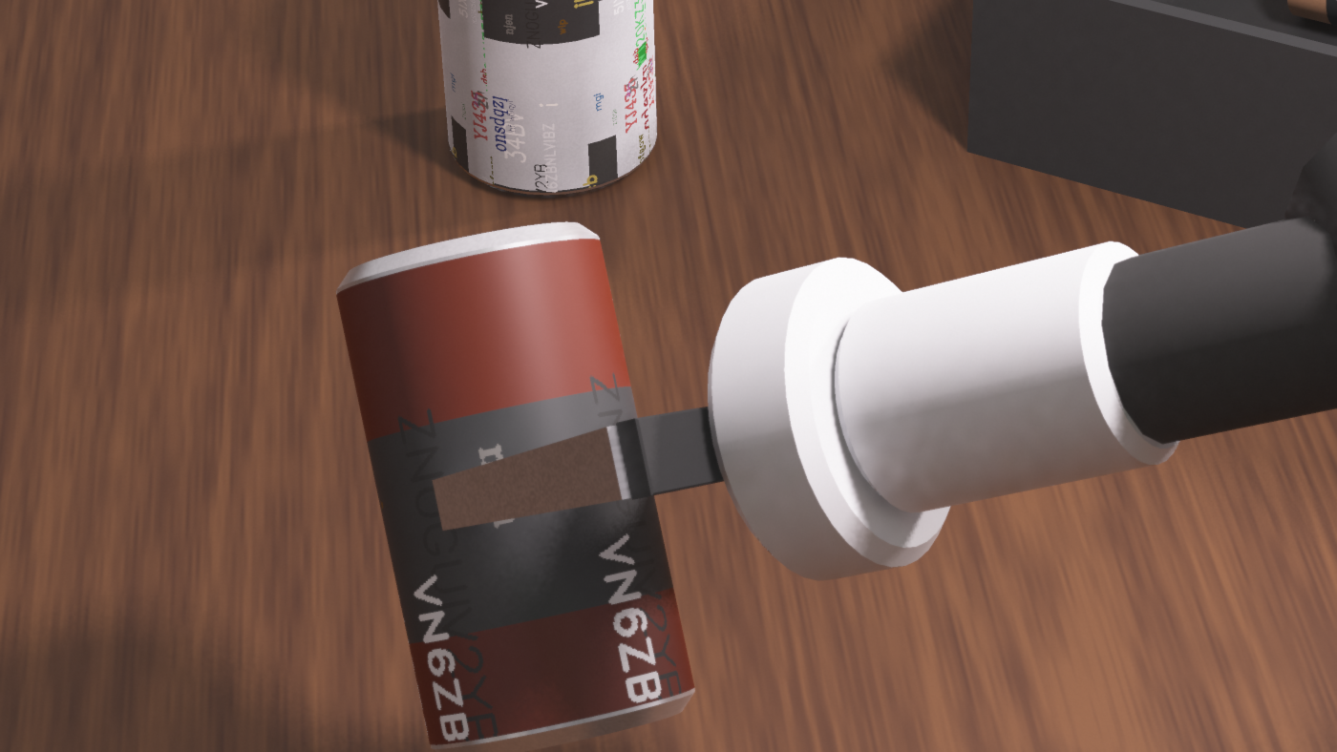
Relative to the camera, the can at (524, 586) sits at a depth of 74 cm.
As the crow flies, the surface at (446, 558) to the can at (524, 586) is 2 cm.
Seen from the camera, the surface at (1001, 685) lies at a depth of 89 cm.
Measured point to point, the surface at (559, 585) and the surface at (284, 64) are 48 cm apart.
